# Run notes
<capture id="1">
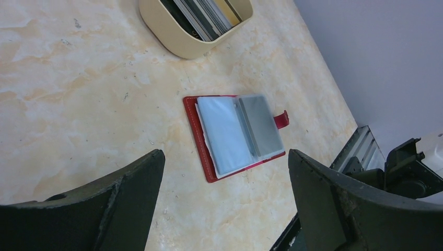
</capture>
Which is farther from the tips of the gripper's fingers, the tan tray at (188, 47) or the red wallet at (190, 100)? the tan tray
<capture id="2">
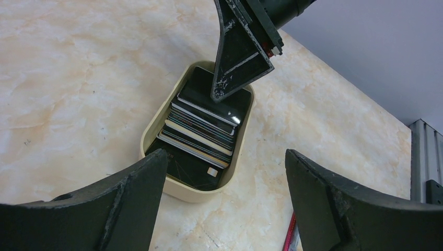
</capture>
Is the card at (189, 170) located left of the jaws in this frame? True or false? true
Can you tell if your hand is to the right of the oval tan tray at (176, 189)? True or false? true
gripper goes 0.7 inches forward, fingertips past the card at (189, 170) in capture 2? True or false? false
